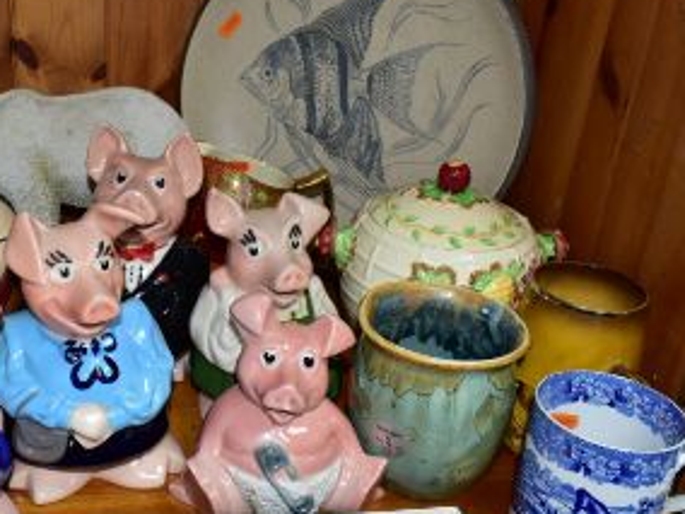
How far from the camera would you say the round fish plate at (363,59) is?
(A) 42.3 inches
(B) 22.2 inches
(A) 42.3 inches
Hey, which is nearer the camera, the spot at pixel (44,13) or the ceramic lidded jar?
(A) the ceramic lidded jar
(B) the spot at pixel (44,13)
(A) the ceramic lidded jar
does the blue and white transferware mug sit further than 20 inches away from the lens
(A) No
(B) Yes
(B) Yes
Range to the spot at pixel (659,237)?
(A) 36.4 inches
(B) 72.9 inches
(A) 36.4 inches
Camera-to-spot at pixel (283,252) range?
(A) 35.2 inches
(B) 49.4 inches
(A) 35.2 inches
Checking: how far is the ceramic lidded jar at (442,240) from the spot at pixel (611,54)?
(A) 4.4 inches
(B) 6.7 inches
(B) 6.7 inches
Tell me the distance between the camera and the spot at pixel (611,54).
(A) 181.2 inches
(B) 38.2 inches
(C) 17.6 inches
(D) 83.2 inches
(B) 38.2 inches
Q: distance between the round fish plate at (363,59) and the blue and white transferware mug at (609,476)?
(A) 14.9 inches
(B) 82.0 inches
(C) 46.5 inches
(D) 26.3 inches
(A) 14.9 inches
